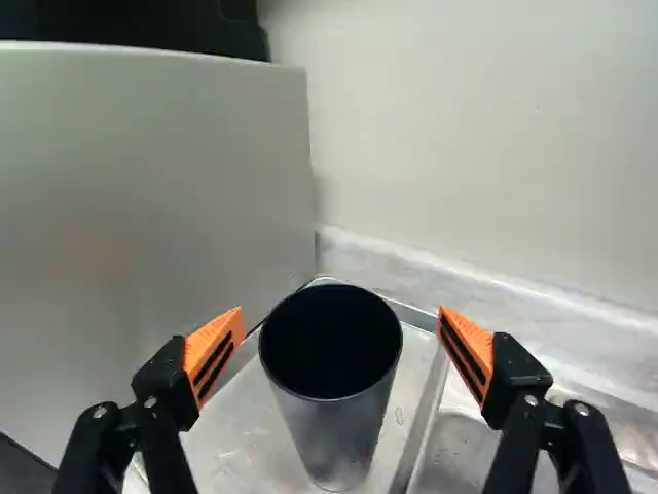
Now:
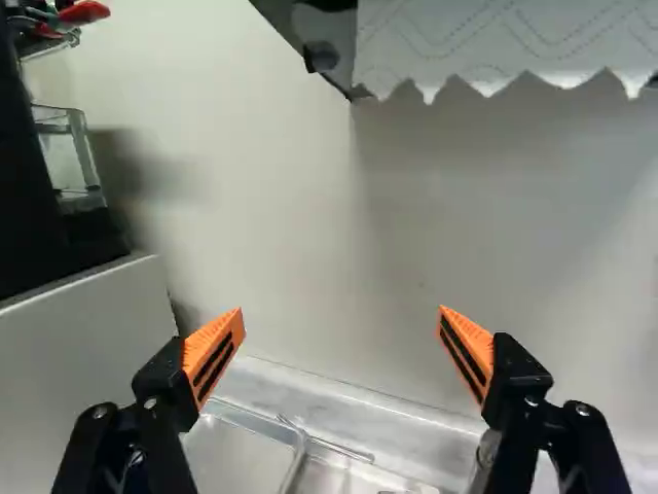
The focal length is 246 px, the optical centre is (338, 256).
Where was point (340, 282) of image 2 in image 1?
[571, 110]
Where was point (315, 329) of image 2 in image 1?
[492, 195]
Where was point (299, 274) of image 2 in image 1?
[498, 103]
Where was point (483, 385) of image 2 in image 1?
on the gripper
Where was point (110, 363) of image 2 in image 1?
[260, 191]
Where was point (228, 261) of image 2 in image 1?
[382, 98]
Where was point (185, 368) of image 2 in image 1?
on the gripper
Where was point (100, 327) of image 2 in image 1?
[254, 138]
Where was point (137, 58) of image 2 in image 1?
out of view
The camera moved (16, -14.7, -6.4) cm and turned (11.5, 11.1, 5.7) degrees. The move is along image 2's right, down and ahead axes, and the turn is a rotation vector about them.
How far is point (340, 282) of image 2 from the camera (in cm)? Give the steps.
In image 1: (571, 110)
Lens distortion: too large to triangulate
Estimated depth: about 36.1 cm
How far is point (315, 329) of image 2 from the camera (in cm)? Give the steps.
In image 1: (492, 195)
Lens distortion: small
Corrected for the turn = (492, 195) rotated by (-11.5, -11.1, -5.7) degrees = (425, 238)
Parallax in x = 425 - 315 = 110 px
Pixels from centre = 425 - 338 = 87 px
Depth = (focal length * move right - pixels from centre * move ahead) / parallax = (246 * 16 - 87 * (-6.4)) / 110 = (3936 - (-556.8)) / 110 = 4492.8 / 110 = 40.8 cm
